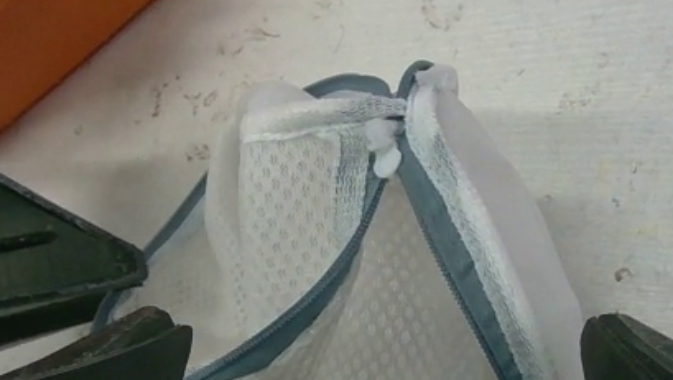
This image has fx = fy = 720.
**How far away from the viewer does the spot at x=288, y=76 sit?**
Depth: 39.5 cm.

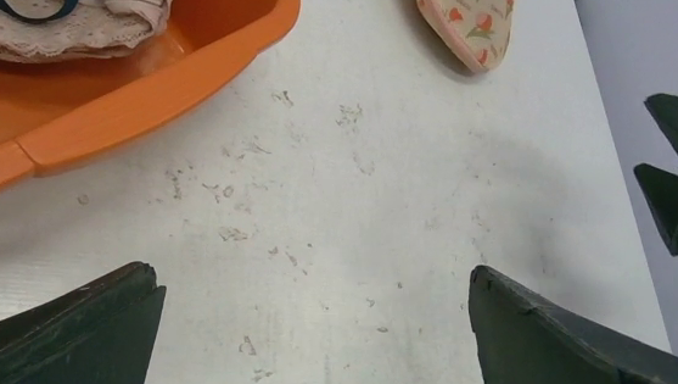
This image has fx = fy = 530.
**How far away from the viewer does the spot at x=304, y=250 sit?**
Depth: 40.7 cm.

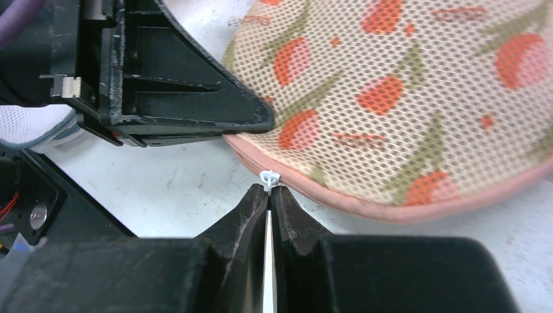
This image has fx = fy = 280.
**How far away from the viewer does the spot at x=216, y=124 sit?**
Depth: 15.2 cm.

